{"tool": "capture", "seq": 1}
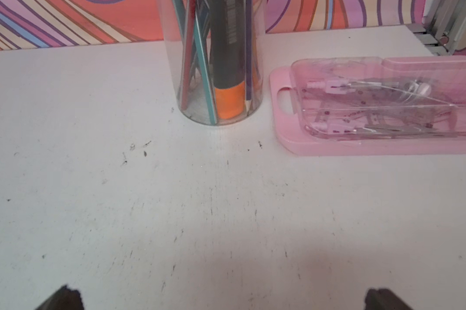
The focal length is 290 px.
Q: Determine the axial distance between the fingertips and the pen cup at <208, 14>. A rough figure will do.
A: 17 centimetres
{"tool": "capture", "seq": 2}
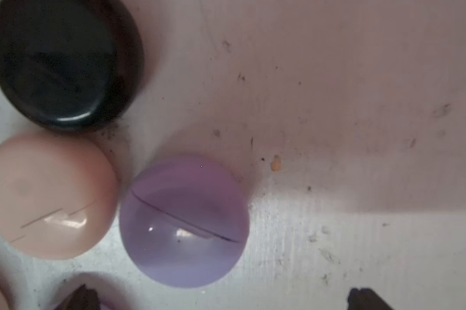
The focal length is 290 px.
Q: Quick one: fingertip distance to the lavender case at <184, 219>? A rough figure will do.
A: 3 centimetres
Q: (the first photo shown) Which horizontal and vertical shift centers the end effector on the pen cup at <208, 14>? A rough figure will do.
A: left by 2 centimetres, up by 7 centimetres
